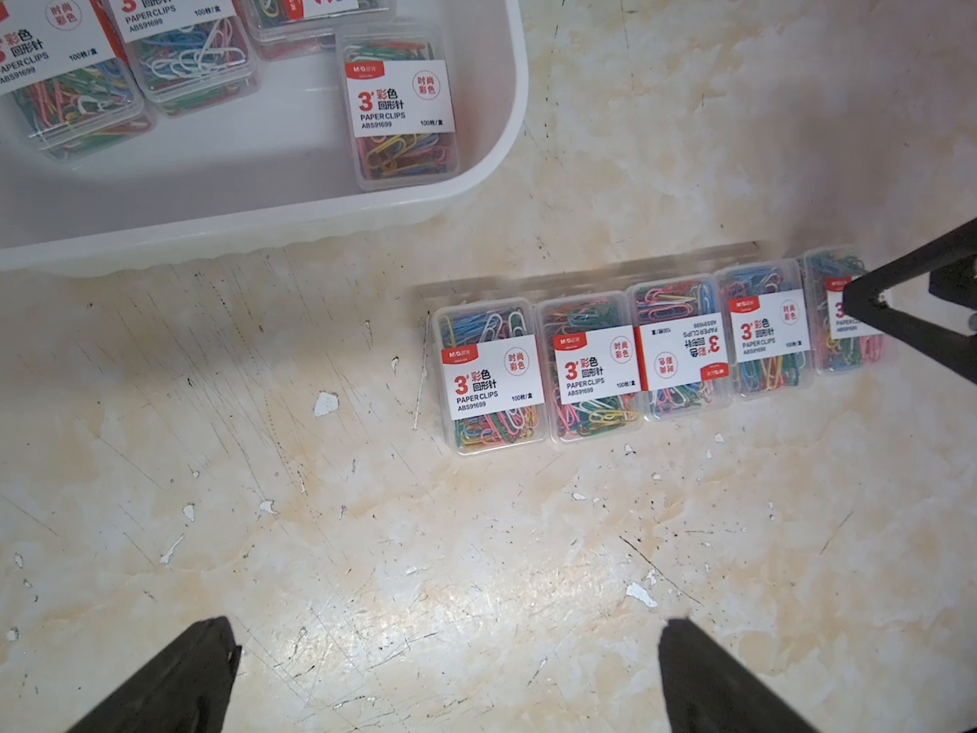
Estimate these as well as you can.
Operator: How far ahead, along the approach direction, is the white storage box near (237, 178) from the gripper fingers? Use m.
Robot: 0.181
Operator: For this frame, decide whether the end effector is aligned with the white storage box to within 0.05 meters.
Robot: no
